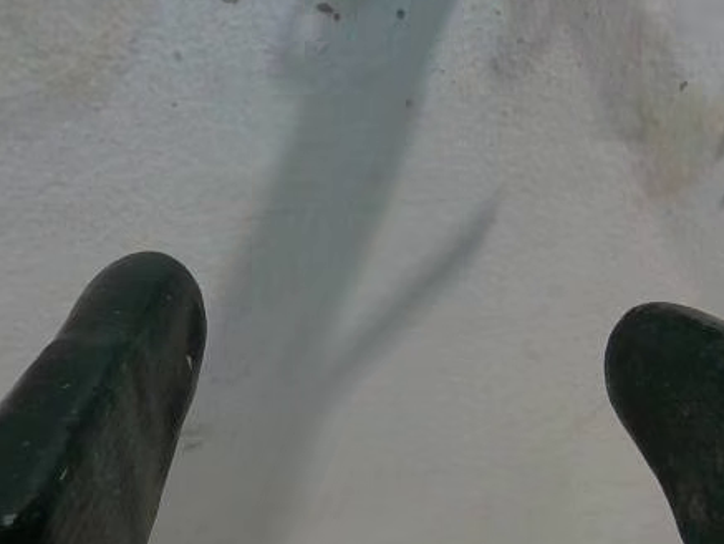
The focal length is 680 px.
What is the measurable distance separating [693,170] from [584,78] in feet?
0.310

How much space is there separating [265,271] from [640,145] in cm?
18.0

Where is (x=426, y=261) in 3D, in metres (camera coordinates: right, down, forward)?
(0.029, -0.005, 0.299)

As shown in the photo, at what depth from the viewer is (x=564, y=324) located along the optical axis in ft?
1.164

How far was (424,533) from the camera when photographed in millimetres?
407

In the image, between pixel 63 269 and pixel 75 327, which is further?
pixel 63 269

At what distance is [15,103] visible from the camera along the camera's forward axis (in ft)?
0.662

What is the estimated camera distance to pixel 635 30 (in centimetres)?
27.5

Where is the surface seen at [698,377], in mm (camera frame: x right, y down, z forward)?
(40, 13, 81)

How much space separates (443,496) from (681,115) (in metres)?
0.242

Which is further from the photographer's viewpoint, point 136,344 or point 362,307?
point 362,307

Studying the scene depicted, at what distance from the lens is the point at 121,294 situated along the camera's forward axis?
0.284 feet

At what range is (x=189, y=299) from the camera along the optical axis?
97 millimetres

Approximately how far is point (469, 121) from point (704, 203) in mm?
158

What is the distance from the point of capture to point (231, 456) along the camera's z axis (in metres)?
0.313

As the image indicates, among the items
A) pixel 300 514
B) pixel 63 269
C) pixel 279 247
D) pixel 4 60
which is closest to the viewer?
pixel 4 60

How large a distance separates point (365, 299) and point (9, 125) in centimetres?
15.2

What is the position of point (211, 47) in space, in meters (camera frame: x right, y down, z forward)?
(-0.048, -0.071, 0.215)

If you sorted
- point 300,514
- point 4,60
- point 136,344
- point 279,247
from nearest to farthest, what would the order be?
point 136,344, point 4,60, point 279,247, point 300,514

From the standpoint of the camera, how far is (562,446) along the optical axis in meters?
0.415

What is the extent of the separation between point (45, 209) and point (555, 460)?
1.080ft

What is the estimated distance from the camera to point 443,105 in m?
0.260

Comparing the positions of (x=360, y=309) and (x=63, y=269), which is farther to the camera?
(x=360, y=309)
